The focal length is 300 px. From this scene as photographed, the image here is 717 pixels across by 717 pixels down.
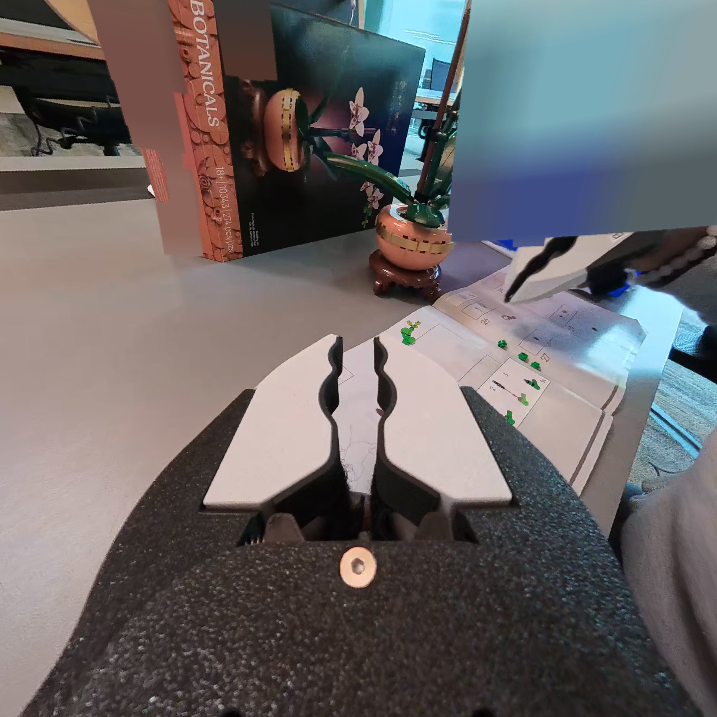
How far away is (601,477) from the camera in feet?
0.64

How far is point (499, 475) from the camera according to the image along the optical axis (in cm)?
6.8

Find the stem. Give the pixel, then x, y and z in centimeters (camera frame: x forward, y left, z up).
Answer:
[446,97], at (22.9, -6.7, 19.9)

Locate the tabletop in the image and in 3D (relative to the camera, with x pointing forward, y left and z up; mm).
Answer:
(155, 329), at (229, 154, 22)

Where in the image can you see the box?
(310,128)

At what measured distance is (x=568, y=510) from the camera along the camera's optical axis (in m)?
0.06

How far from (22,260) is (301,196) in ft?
0.84

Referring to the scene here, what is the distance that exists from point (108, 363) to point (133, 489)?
96 millimetres

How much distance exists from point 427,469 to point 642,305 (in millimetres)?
494

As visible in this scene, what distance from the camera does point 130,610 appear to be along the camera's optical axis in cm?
4.9

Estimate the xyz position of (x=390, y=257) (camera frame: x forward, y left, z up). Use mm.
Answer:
(296, -31, 100)

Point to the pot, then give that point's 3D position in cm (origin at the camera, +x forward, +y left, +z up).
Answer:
(413, 244), at (27.3, -5.0, 10.3)

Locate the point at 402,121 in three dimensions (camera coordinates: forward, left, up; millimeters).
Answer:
(360, -52, 284)

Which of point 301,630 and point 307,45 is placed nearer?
point 301,630

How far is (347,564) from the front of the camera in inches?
2.01

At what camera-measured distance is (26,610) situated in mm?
114

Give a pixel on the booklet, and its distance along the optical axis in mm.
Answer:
(458, 349), 266 mm

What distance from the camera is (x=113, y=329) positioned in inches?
8.74

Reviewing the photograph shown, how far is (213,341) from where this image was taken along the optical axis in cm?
23.0

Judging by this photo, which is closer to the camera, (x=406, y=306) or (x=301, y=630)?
(x=301, y=630)

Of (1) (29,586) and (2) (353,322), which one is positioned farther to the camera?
(2) (353,322)

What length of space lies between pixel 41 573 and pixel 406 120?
0.49m
